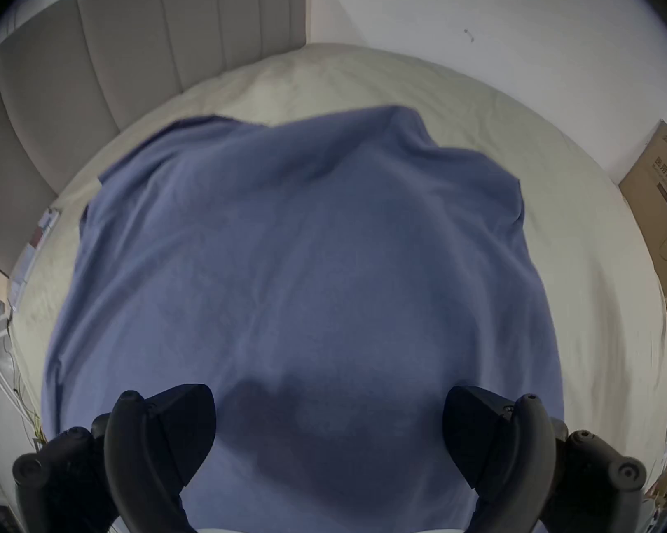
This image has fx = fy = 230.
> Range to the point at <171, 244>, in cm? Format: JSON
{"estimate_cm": 14.3}
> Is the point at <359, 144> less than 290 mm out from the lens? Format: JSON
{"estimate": true}
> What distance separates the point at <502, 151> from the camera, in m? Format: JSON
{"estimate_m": 0.253}
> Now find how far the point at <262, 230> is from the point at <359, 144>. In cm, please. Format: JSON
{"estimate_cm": 10.6}
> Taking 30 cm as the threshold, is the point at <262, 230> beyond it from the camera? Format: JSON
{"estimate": false}
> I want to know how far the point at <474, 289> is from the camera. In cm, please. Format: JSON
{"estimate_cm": 13.2}
